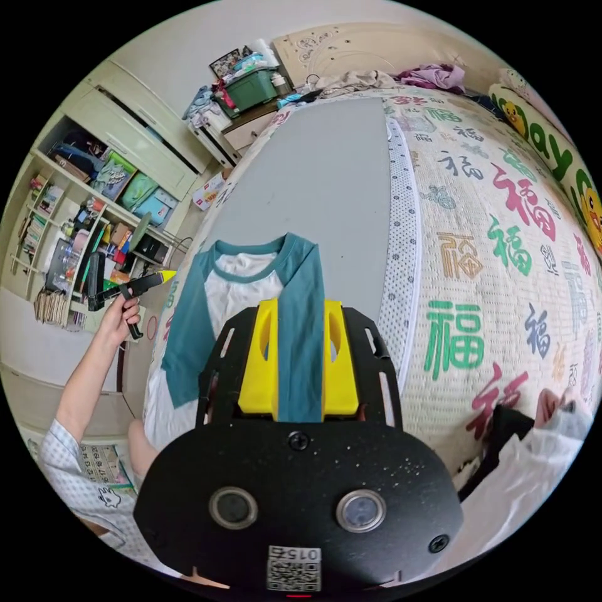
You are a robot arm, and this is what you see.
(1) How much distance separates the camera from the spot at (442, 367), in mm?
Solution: about 193 mm
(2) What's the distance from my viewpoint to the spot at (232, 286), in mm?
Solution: about 350 mm
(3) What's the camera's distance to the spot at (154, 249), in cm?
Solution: about 154.6 cm
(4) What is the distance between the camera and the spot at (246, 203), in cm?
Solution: about 43.8 cm
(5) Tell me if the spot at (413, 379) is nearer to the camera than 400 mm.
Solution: yes
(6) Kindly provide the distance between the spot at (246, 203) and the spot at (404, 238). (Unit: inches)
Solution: about 16.4 in
